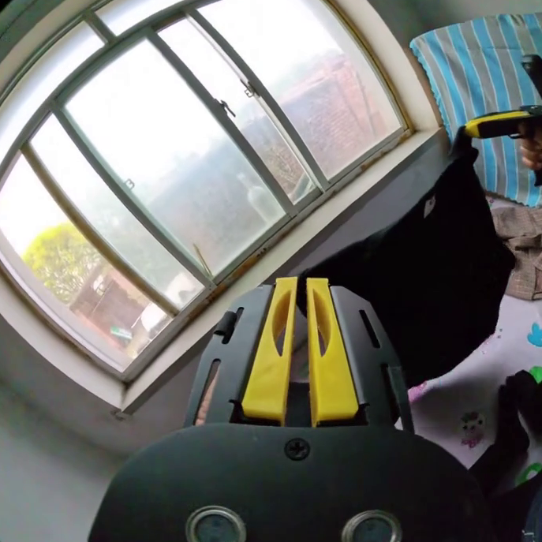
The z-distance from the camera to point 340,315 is 93 mm.
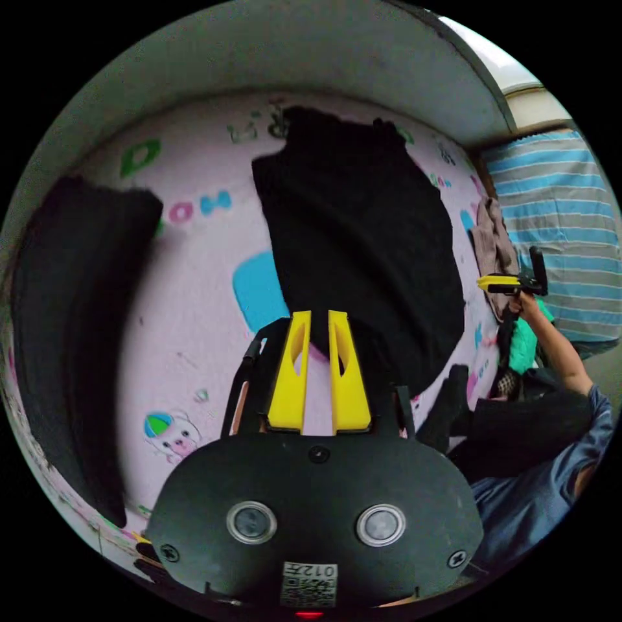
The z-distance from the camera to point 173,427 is 181 mm.
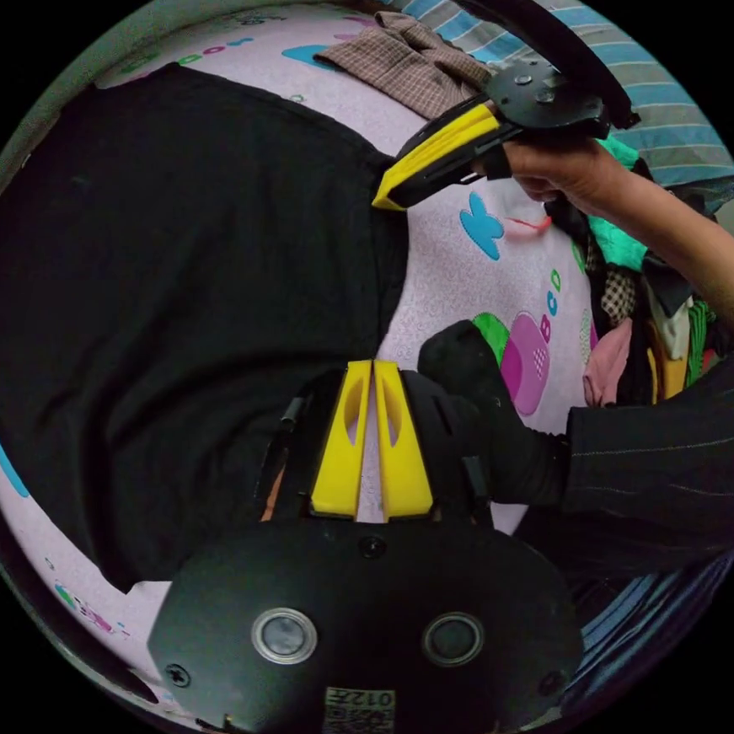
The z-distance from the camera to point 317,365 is 161 mm.
